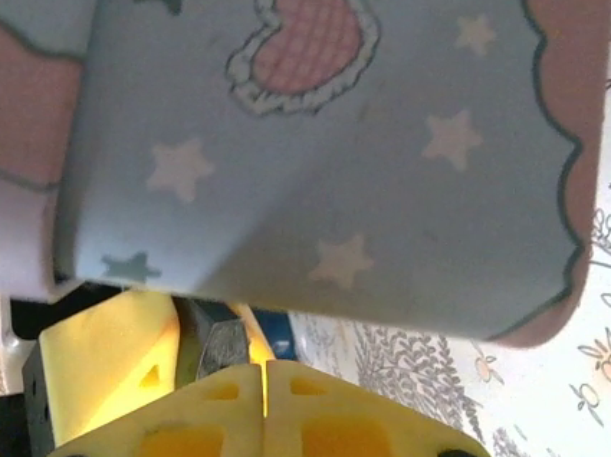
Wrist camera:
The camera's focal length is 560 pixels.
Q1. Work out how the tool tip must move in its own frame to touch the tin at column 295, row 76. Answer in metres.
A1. 0.003 m to the right, 0.055 m up, 0.007 m back.

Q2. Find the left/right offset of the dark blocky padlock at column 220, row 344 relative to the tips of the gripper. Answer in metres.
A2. 0.008 m to the left.

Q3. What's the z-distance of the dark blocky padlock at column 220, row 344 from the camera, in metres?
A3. ~0.118 m.

